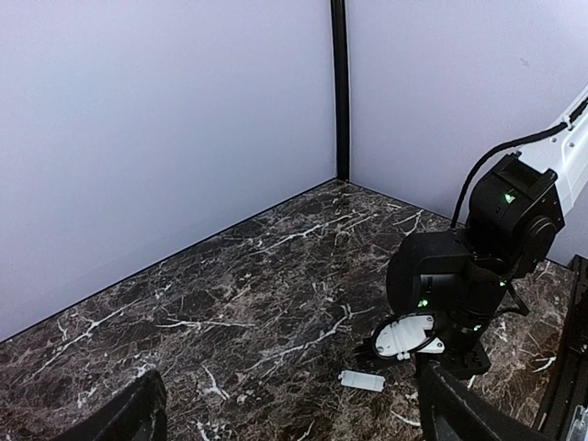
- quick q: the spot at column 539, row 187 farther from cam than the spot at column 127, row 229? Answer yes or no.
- no
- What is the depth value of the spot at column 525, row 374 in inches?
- 12.8 inches
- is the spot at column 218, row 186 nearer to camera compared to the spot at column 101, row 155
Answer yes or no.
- no
